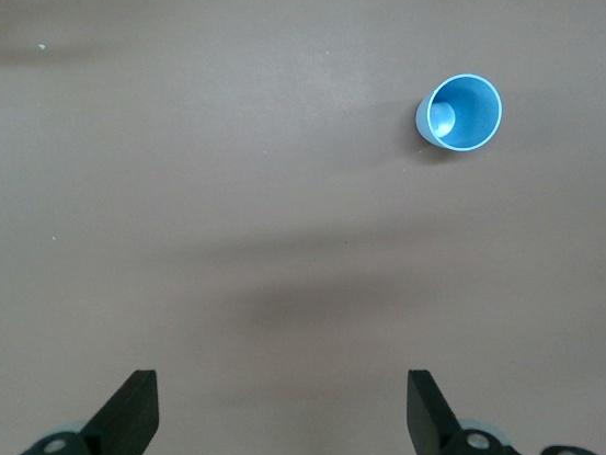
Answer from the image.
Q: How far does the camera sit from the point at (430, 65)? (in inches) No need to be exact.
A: 21in
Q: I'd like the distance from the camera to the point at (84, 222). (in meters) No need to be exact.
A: 0.58m
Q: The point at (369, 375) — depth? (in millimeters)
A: 612mm
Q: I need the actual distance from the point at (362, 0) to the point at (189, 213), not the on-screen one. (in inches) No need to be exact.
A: 14in
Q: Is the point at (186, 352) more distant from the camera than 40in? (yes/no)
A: no
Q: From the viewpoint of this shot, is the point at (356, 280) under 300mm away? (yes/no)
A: no
